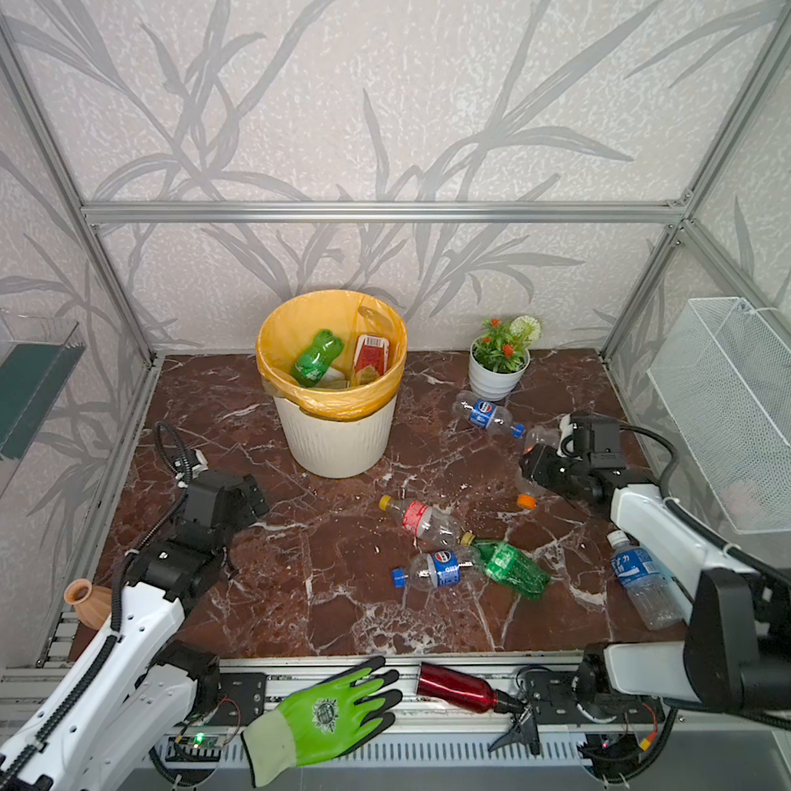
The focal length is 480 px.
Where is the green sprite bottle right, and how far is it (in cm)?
(511, 566), 86.7 cm
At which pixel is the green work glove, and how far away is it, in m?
(346, 706), 0.731 m
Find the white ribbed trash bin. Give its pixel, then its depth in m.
(323, 447), 0.904 m
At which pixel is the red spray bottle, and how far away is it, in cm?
(439, 683), 72.6 cm
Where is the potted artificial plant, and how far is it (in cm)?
(499, 358), 103.6 cm
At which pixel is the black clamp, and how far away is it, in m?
(525, 730), 0.710 m
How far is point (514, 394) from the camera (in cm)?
113.7
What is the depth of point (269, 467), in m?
1.03
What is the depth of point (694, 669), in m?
0.46
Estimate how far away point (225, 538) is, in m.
0.64
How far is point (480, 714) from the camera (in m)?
0.73
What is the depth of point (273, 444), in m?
1.06
